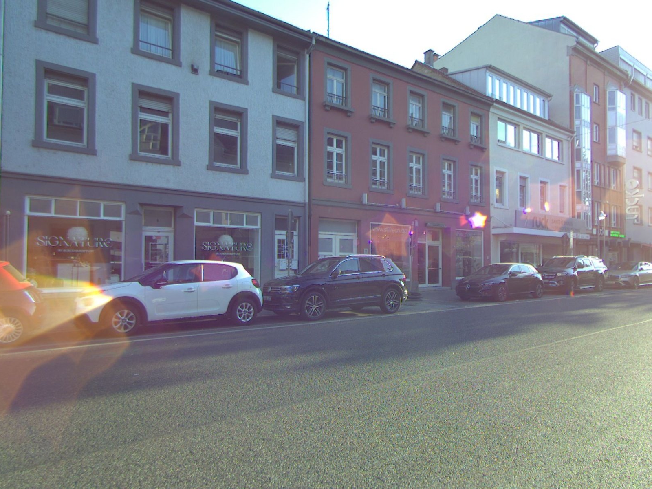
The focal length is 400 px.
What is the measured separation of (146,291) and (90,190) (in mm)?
4983

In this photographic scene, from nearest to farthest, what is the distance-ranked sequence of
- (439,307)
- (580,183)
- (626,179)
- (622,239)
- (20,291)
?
(20,291) → (439,307) → (580,183) → (622,239) → (626,179)

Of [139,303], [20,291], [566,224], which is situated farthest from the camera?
[566,224]

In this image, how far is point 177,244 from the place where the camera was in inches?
504

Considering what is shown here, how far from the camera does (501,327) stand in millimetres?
8342

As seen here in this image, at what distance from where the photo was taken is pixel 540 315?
1028 centimetres

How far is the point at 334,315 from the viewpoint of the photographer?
10457 millimetres

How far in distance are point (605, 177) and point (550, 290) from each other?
1834cm

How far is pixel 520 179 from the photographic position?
24787 mm

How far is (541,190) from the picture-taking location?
86.4 ft

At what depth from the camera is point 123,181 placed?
11.7 metres

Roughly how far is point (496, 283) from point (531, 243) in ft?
39.3

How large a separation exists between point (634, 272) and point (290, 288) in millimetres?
22063

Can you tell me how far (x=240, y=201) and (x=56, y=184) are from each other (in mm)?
5298

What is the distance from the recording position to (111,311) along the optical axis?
25.2 feet

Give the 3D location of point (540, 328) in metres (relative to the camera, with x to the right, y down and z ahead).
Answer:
(4.39, 1.65, 8.20)

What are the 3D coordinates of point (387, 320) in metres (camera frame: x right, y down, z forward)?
(1.43, 1.71, 9.31)

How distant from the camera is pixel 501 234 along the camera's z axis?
22.5 metres

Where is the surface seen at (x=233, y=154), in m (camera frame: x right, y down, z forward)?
(-3.48, -3.26, 15.05)

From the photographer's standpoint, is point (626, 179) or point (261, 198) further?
point (626, 179)

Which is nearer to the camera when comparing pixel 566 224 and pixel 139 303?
pixel 139 303

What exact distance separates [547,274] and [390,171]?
28.7 feet

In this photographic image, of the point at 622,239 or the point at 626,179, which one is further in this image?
the point at 626,179
